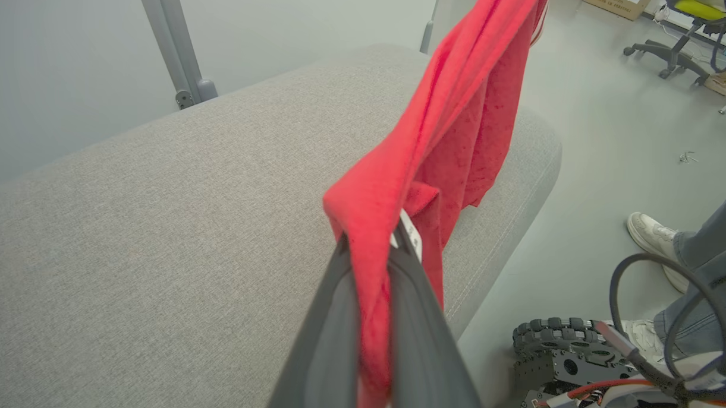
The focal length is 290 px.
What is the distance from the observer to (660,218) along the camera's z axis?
92.1 cm

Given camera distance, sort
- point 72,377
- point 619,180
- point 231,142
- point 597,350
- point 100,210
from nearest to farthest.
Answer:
point 72,377, point 100,210, point 231,142, point 597,350, point 619,180

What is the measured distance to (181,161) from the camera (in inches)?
13.95

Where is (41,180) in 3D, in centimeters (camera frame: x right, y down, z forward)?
(-36.7, -2.6, 31.4)

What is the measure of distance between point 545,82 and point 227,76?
1.482 meters

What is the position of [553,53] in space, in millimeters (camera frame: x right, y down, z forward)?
(1147, -909, 1677)

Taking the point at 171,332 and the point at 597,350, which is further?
the point at 597,350

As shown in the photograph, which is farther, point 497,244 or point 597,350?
point 597,350

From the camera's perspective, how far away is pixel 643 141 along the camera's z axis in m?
1.200

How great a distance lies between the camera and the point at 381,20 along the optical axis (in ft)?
3.640

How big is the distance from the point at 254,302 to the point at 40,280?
195 mm

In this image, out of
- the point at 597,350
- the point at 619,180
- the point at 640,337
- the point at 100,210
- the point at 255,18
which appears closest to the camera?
the point at 100,210

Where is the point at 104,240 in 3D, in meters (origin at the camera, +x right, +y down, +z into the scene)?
(-0.258, 0.037, 0.283)

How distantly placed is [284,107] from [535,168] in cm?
42.1

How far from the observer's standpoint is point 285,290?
0.939 feet

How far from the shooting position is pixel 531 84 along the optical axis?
4.634 feet

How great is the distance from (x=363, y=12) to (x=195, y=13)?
0.612 metres

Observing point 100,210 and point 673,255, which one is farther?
point 673,255

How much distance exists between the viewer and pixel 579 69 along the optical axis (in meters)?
1.577

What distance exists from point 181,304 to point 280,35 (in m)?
0.808

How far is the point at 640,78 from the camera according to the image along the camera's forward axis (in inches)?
62.83

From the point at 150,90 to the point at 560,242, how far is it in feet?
3.673

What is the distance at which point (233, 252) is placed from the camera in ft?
0.979
